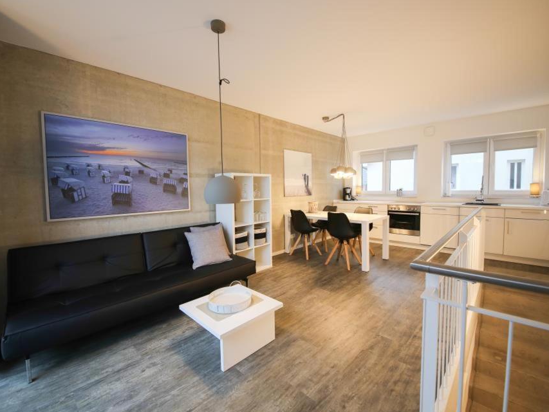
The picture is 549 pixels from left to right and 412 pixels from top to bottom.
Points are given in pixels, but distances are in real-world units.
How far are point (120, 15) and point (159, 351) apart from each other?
2.65 m

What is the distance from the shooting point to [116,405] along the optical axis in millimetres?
1621

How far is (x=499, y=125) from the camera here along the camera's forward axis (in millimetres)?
4355

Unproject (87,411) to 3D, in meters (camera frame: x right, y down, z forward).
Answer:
(-1.15, 1.27, 1.59)

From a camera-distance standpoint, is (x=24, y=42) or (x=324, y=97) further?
(x=324, y=97)

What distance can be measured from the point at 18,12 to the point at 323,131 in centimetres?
495

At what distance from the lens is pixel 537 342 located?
2396 millimetres

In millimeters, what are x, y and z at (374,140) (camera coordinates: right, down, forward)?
(2353, -1528, 5861)

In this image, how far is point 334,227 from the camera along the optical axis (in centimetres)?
400

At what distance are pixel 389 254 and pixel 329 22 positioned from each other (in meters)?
4.00

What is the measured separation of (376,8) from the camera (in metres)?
1.83

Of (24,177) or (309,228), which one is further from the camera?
(309,228)

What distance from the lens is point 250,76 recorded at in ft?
9.54

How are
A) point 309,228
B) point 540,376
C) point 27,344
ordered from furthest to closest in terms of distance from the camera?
point 309,228 > point 540,376 > point 27,344

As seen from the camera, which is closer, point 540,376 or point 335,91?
point 540,376

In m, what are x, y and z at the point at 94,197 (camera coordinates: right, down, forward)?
(-1.86, -0.09, 2.65)

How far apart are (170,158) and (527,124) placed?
222 inches

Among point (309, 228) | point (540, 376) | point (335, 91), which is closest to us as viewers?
point (540, 376)

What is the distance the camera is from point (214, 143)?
145 inches

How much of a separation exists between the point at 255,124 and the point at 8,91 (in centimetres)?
290

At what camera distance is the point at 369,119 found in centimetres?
471

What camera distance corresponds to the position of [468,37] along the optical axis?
217cm

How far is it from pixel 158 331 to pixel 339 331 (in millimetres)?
1698
